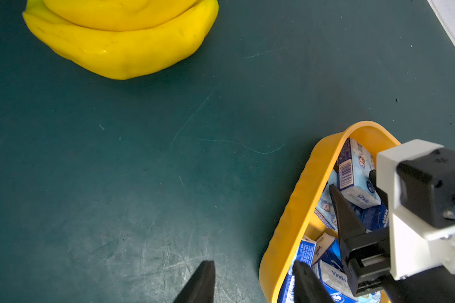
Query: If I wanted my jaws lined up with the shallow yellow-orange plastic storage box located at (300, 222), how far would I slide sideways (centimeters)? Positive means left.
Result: -4.6
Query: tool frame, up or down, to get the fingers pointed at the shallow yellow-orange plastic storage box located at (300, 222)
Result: down
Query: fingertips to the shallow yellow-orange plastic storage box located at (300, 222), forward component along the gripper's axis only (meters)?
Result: 0.086
